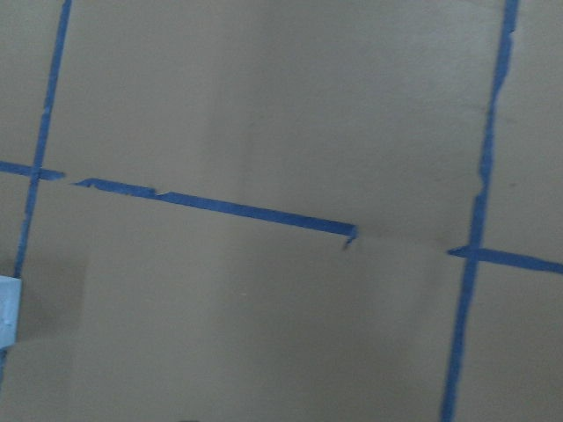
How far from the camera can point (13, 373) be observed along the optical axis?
0.38 metres

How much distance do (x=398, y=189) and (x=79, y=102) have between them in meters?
0.30

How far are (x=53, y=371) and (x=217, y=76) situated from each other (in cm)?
30.8

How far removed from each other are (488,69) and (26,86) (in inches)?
16.43

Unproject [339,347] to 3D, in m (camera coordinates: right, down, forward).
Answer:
(0.046, 0.112, 0.329)

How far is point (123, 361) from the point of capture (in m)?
0.36

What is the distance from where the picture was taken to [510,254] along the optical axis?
309mm

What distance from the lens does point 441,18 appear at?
0.33m

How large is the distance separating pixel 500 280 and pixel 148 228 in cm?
29.4

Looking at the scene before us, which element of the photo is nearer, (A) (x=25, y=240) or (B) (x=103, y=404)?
(B) (x=103, y=404)

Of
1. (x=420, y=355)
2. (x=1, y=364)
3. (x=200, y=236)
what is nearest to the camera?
(x=420, y=355)

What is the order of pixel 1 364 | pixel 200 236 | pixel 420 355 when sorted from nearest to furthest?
pixel 420 355 → pixel 200 236 → pixel 1 364

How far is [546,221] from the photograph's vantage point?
304 millimetres

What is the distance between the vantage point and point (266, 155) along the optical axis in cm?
34.8

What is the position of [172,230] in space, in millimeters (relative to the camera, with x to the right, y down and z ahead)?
(-97, 19, 359)

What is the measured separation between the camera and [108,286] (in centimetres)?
36.7

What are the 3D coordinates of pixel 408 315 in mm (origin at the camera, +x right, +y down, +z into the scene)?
(100, 83, 321)

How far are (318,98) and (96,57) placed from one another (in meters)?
0.21

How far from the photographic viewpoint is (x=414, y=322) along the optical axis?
1.051ft

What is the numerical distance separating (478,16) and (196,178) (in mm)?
268

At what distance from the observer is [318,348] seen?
0.33m

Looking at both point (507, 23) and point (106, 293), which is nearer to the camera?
point (507, 23)

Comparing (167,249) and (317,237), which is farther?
(167,249)
